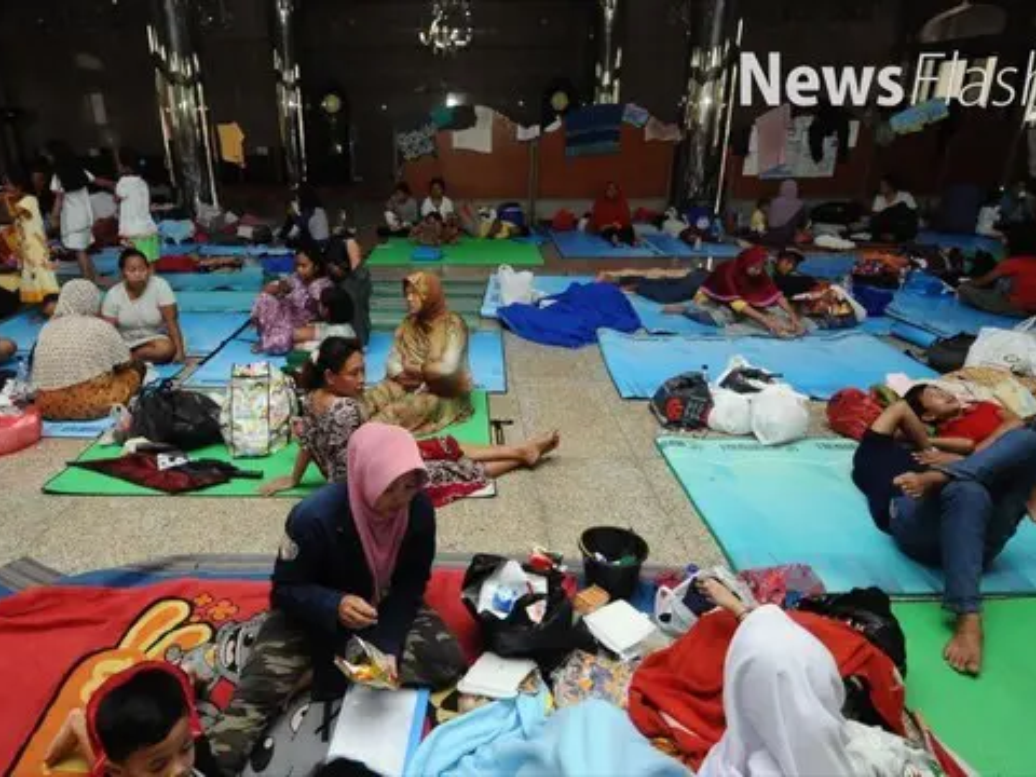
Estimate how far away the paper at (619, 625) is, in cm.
298.2
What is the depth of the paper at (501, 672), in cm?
274.8
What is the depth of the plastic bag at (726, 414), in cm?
485.5
